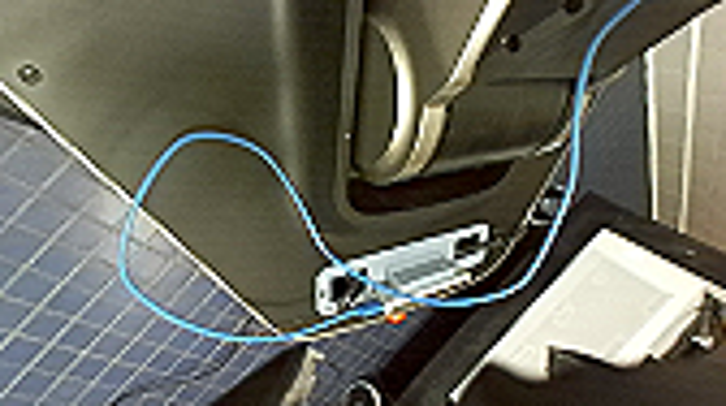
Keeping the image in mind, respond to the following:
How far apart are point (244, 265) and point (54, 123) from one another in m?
0.154

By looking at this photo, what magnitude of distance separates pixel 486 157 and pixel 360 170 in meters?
0.095

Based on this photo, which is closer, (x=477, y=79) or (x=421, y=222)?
(x=477, y=79)

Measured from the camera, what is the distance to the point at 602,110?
1.136 m

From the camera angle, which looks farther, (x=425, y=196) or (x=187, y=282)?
(x=187, y=282)

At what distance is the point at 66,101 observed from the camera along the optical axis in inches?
8.46

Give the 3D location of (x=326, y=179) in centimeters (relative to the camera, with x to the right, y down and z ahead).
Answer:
(-2.4, -2.7, 30.3)

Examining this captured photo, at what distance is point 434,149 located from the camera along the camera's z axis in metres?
0.252

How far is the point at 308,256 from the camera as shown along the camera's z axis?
1.118ft

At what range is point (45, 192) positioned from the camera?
500 mm

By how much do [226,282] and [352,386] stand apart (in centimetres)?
88.9

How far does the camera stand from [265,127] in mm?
280

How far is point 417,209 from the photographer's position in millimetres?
353

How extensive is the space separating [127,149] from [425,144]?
18.5cm

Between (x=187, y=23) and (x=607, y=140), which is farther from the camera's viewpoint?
(x=607, y=140)

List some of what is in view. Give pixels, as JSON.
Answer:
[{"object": "thin blue cable", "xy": [218, 140]}]

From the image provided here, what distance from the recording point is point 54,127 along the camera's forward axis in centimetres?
21.4

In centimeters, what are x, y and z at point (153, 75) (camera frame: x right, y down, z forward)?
(-12.3, -8.3, 23.3)
